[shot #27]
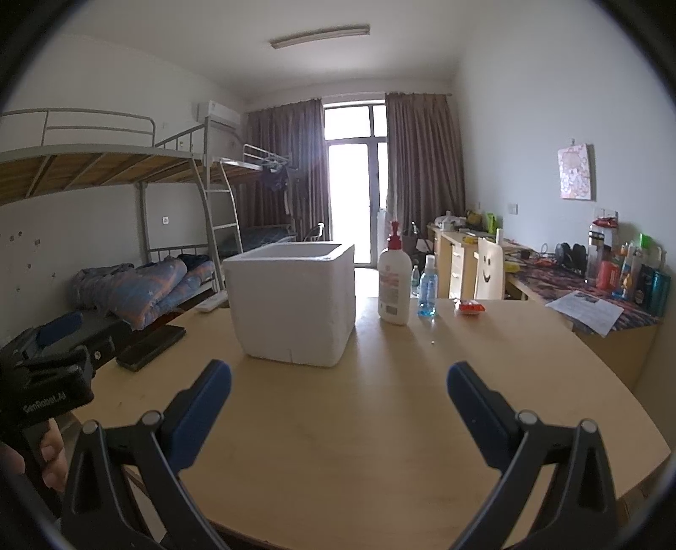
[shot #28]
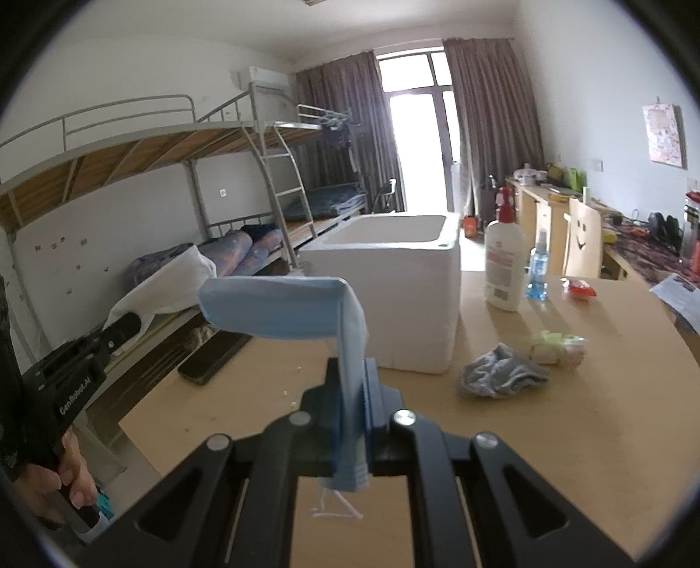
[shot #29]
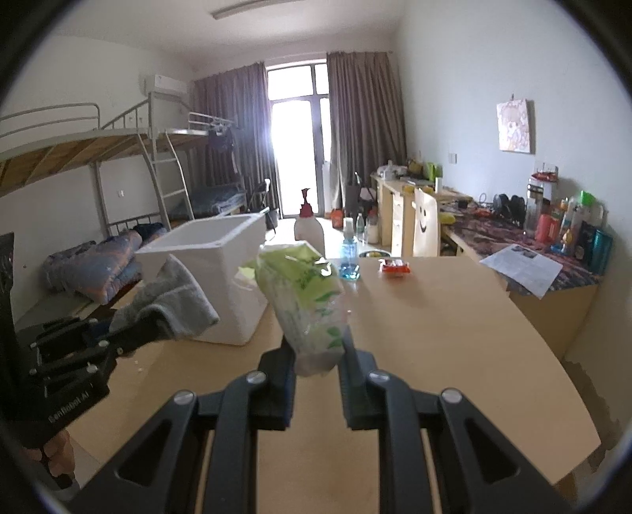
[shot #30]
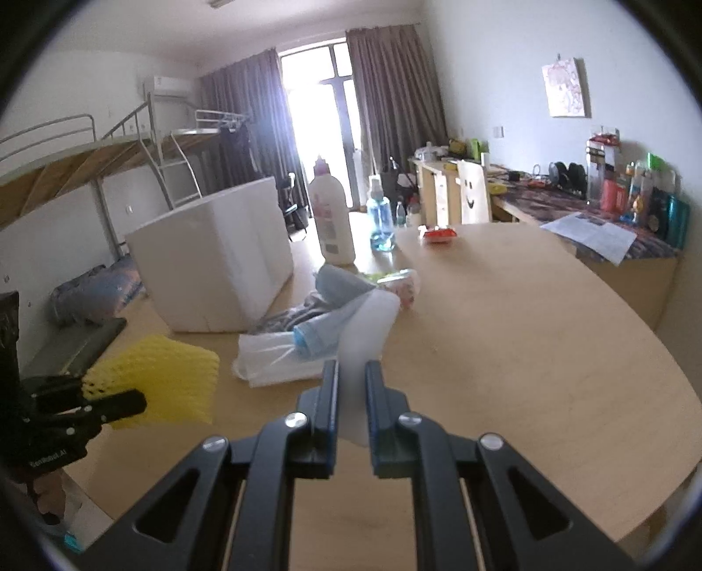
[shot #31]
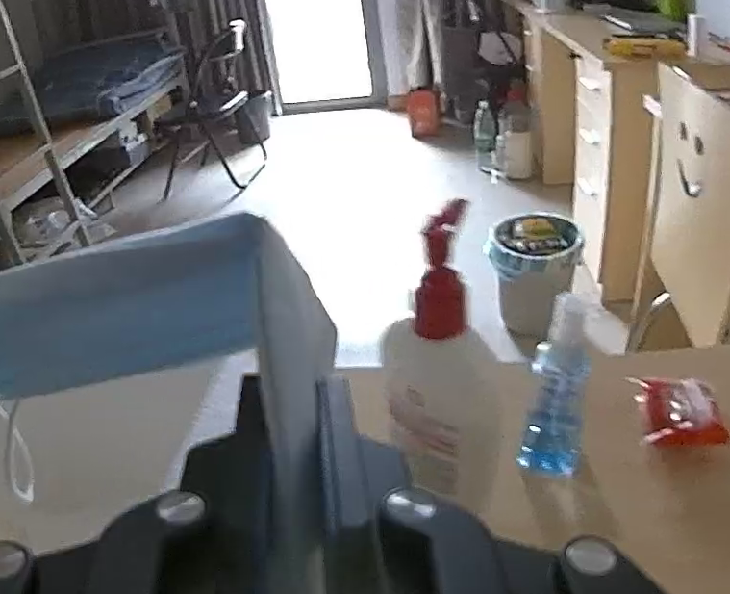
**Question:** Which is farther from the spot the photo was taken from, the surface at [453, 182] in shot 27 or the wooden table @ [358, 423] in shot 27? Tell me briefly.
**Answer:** The surface at [453, 182] in shot 27 is more distant.

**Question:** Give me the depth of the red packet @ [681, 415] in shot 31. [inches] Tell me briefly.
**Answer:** About 14.2 inches.

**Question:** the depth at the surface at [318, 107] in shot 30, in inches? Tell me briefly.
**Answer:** The depth is 116.1 inches.

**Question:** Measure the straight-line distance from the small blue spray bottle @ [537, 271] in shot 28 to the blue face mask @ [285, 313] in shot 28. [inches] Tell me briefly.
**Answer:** Somewhere around 17.7 inches.

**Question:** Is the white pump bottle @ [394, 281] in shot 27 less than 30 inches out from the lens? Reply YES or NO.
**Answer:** YES

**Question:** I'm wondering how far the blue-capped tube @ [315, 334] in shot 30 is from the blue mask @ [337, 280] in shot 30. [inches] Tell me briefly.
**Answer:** It's about 3.2 inches.

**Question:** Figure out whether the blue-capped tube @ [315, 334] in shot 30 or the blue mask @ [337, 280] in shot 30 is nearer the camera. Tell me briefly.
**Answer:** The blue-capped tube is closer to the camera.

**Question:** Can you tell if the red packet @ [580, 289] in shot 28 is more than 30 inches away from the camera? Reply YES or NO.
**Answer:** NO

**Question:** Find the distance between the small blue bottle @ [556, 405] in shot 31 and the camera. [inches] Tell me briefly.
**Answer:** The small blue bottle @ [556, 405] in shot 31 sits about 13.6 inches away.

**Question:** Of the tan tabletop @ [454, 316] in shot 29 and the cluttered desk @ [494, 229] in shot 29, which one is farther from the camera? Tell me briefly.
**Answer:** The cluttered desk, I'd say.

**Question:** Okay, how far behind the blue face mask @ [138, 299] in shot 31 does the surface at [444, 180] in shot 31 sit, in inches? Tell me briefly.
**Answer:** That's about 97.4 inches.

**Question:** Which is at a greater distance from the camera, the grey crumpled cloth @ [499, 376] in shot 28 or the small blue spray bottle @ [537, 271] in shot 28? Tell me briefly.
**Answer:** I think the small blue spray bottle.

